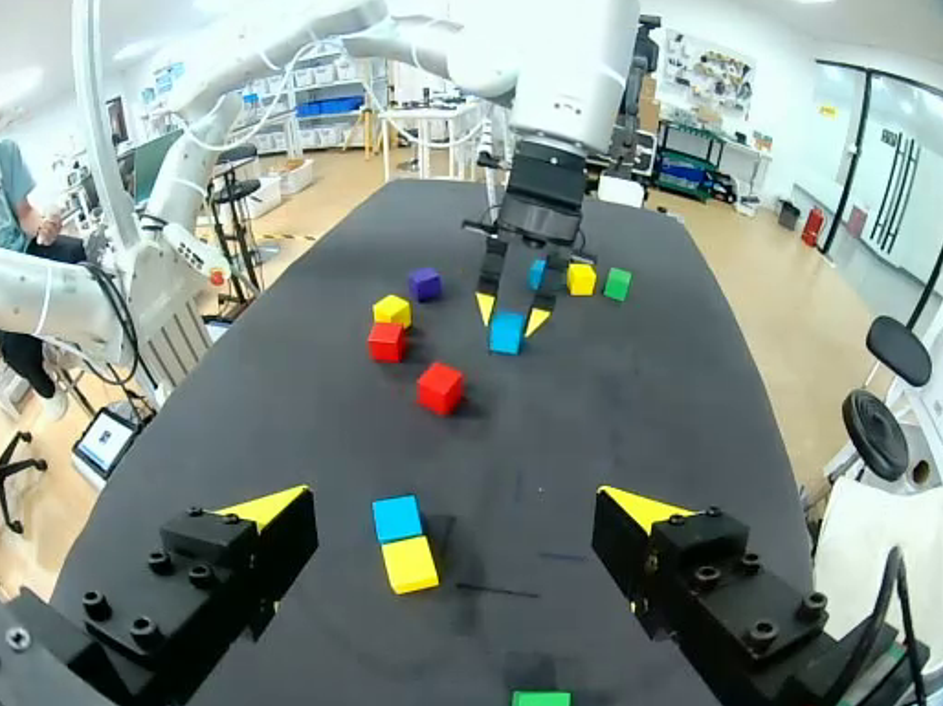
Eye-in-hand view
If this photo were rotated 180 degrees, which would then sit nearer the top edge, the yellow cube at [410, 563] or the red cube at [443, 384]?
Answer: the yellow cube
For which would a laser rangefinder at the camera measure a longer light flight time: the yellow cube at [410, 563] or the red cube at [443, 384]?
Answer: the red cube
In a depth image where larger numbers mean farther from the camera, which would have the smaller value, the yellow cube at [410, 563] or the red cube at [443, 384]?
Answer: the yellow cube
